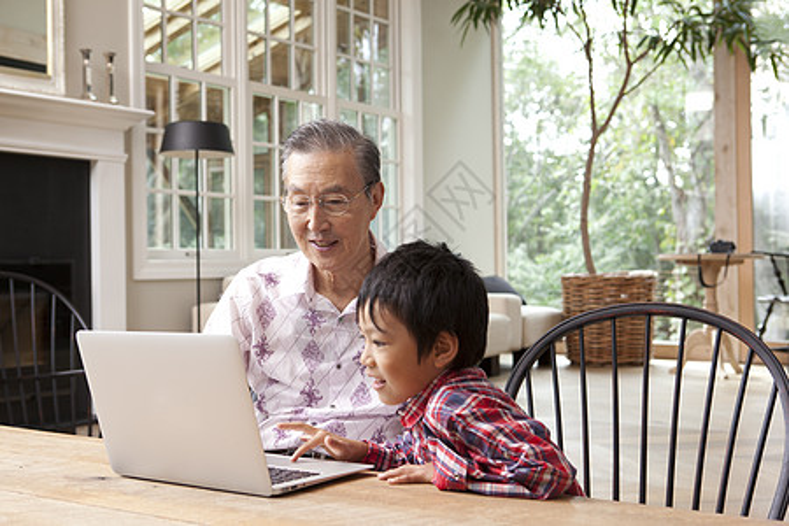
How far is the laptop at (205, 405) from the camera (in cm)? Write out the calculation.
Edges: (100, 434), (369, 467)
Physical size: about 31.4 cm
Apparent size = sqrt((369 - 100)^2 + (467 - 434)^2) = 271 px
Focal length: about 960 px
Depth = focal length * physical size / apparent size = 960 * 31.4 / 271 = 111.2 cm
